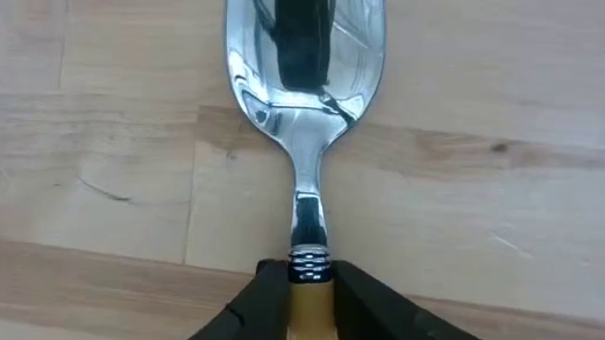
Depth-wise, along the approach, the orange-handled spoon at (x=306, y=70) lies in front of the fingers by 0.008 m.
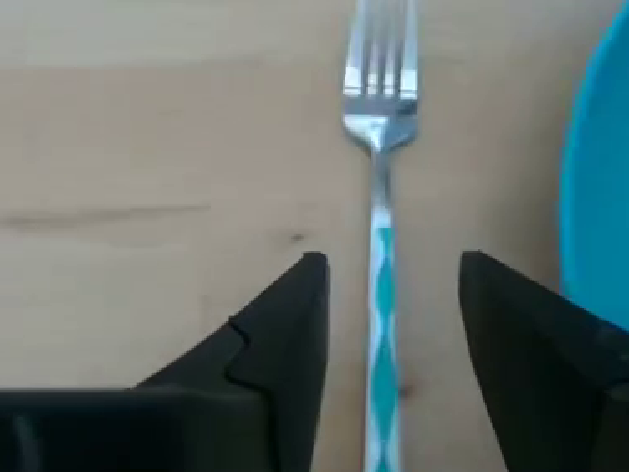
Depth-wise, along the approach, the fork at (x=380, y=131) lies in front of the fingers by 0.068 m.
